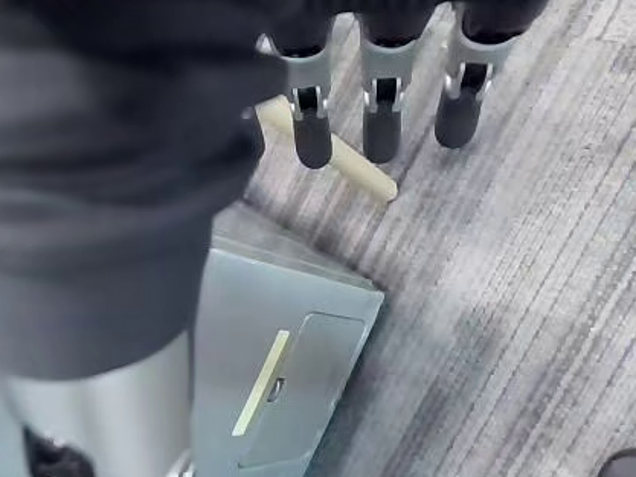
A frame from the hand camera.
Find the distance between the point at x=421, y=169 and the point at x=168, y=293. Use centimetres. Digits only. 46.5
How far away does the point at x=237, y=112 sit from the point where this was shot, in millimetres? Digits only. 58
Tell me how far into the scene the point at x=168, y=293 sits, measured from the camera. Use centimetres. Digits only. 6.4
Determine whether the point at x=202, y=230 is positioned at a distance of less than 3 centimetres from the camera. no
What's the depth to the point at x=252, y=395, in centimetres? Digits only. 37.3
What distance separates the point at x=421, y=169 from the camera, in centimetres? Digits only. 50.4
